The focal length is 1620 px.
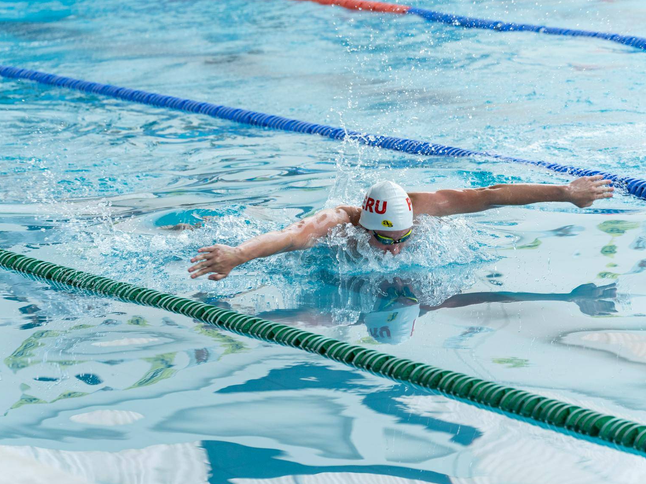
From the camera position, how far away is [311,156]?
12698 mm

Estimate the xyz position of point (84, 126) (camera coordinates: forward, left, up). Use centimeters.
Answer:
(1454, 214, 104)

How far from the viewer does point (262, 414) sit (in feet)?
18.6

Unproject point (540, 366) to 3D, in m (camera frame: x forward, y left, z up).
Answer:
(6.15, -0.83, -0.47)

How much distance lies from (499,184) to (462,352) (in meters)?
2.60

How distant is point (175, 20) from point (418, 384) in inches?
721

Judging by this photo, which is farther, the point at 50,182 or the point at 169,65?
the point at 169,65

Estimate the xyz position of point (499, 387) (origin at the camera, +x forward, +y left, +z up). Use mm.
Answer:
(5733, -626, -518)

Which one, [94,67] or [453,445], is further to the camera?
[94,67]

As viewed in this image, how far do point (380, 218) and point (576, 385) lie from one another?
7.95ft

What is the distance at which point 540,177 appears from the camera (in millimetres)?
11295

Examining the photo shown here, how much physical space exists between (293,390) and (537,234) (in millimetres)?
3583

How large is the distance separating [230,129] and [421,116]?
1715 millimetres

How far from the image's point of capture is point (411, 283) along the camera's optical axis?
800 cm

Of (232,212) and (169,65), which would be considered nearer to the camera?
(232,212)

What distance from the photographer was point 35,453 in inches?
210

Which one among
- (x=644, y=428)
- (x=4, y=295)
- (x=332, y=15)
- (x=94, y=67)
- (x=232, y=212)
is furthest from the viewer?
(x=332, y=15)

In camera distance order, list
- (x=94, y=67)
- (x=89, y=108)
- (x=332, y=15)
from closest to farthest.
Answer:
(x=89, y=108), (x=94, y=67), (x=332, y=15)

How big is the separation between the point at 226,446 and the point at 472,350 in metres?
1.47

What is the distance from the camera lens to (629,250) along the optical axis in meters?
8.61

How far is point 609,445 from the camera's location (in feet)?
17.0

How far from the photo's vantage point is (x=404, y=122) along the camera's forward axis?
14216 millimetres

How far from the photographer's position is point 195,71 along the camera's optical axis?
1841 centimetres
